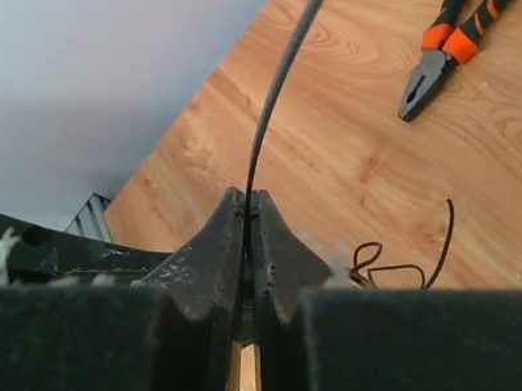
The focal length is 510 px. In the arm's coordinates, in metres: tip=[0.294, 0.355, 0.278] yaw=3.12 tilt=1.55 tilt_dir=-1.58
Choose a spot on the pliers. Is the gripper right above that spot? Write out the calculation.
Pliers: at (448, 45)
Where the gripper would land: (517, 375)
Gap right in the image ≈ 0.032 m (measured in the arm's xy plane; from this camera angle, the point appears left of the landing spot)
Gap up in the image ≈ 0.255 m
Image right, in the arm's axes = (cos(yaw), sin(yaw)) = (cos(3.12), sin(3.12)) = (-1.000, 0.022)
Image up, in the arm's axes = (-sin(yaw), cos(yaw)) = (-0.022, -1.000)
Move = gap right * image right + gap up * image up = 0.032 * (-1.000, 0.022) + 0.255 * (-0.022, -1.000) = (-0.038, -0.254) m
New position = tip + move = (0.294, 0.355) + (-0.038, -0.254) = (0.256, 0.101) m
Length of the move = sqrt((-0.038)^2 + (-0.254)^2) = 0.257 m
Lined up (within 0.02 m)? 0.257 >= 0.02, so no
